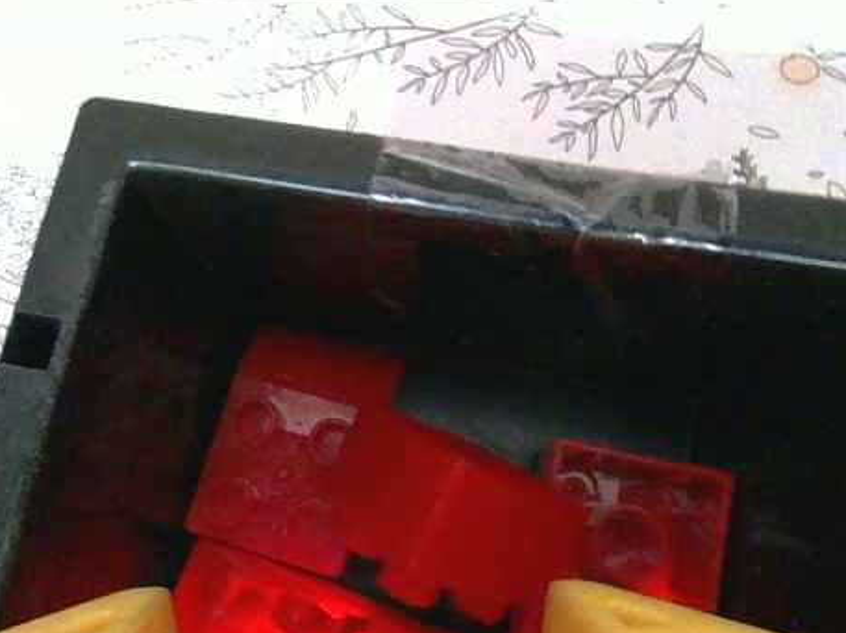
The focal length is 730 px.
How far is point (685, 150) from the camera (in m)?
0.17
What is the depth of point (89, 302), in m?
0.09
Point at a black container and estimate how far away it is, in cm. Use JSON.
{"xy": [746, 334], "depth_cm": 10.5}
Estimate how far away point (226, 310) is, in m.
0.14
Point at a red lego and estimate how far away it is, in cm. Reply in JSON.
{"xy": [298, 391], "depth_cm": 13.9}
